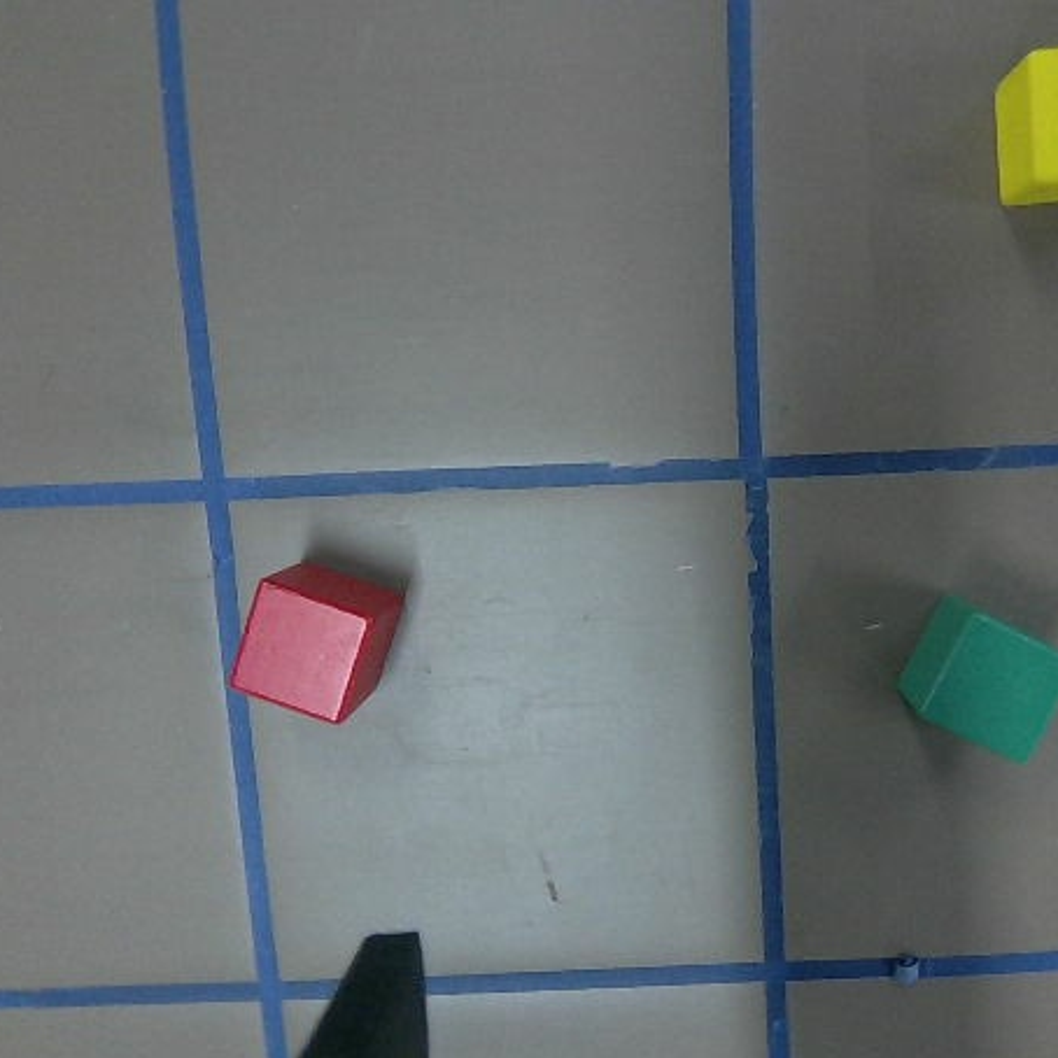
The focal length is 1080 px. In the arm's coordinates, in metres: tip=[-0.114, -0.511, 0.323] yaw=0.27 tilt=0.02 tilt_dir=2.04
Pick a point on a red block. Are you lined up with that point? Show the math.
Red block: pixel (320, 628)
Where the gripper would land: (696, 619)
Gap right in the picture: about -0.154 m
Gap up in the picture: about 0.007 m
Picture right, in the arm's axes = (cos(yaw), sin(yaw)) = (cos(0.27), sin(0.27)) = (0.964, 0.267)
Picture up, in the arm's axes = (-sin(yaw), cos(yaw)) = (-0.267, 0.964)
Move = gap right * picture right + gap up * picture up = -0.154 * (0.964, 0.267) + 0.007 * (-0.267, 0.964) = (-0.150, -0.034) m
Target = tip + move = (-0.114, -0.511) + (-0.150, -0.034) = (-0.264, -0.545) m
Length of the move = sqrt((-0.150)^2 + (-0.034)^2) = 0.154 m
Lined up (within 0.02 m)? 0.154 >= 0.02, so no
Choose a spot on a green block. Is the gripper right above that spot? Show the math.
Green block: pixel (984, 681)
Where the gripper would land: (696, 619)
Gap right in the picture: about 0.115 m
Gap up in the picture: about -0.019 m
Picture right, in the arm's axes = (cos(yaw), sin(yaw)) = (cos(0.27), sin(0.27)) = (0.964, 0.267)
Picture up, in the arm's axes = (-sin(yaw), cos(yaw)) = (-0.267, 0.964)
Move = gap right * picture right + gap up * picture up = 0.115 * (0.964, 0.267) + (-0.019) * (-0.267, 0.964) = (0.116, 0.012) m
Target = tip + move = (-0.114, -0.511) + (0.116, 0.012) = (0.002, -0.499) m
Length of the move = sqrt(0.116^2 + 0.012^2) = 0.117 m
Lined up (within 0.02 m)? 0.117 >= 0.02, so no
